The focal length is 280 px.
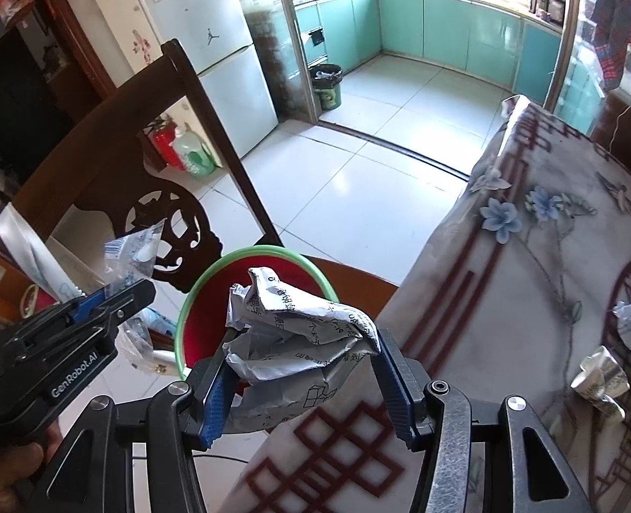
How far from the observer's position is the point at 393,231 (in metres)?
1.182

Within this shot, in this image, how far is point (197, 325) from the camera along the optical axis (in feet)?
1.343

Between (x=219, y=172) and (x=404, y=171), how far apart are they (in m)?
1.071

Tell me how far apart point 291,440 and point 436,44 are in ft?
9.173

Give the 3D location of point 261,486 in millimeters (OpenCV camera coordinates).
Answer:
(-47, 211, 189)

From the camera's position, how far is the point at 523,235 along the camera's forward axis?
26.9 cm

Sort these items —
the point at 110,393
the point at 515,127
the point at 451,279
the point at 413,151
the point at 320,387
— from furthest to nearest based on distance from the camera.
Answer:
1. the point at 413,151
2. the point at 110,393
3. the point at 515,127
4. the point at 451,279
5. the point at 320,387

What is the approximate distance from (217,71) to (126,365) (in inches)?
59.84

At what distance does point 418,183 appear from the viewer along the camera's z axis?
1.292 m

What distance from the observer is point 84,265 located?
1.201ft

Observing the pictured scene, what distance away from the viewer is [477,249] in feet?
0.896

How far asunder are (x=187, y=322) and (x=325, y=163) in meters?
1.248

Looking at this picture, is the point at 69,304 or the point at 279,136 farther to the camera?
the point at 279,136

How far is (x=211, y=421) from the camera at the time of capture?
2.73 inches

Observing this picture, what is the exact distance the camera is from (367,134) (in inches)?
60.48

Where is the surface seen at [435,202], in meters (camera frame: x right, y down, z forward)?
(0.567, -0.256, 1.221)

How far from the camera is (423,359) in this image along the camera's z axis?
0.755 feet

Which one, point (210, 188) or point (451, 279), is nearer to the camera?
point (451, 279)

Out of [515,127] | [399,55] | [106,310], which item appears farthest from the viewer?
[399,55]

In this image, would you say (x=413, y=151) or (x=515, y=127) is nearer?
(x=515, y=127)

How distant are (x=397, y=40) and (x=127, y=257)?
113.31 inches

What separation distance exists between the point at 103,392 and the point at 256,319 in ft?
4.920

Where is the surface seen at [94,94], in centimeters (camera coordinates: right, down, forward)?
(-150.7, -112.3, 122.6)
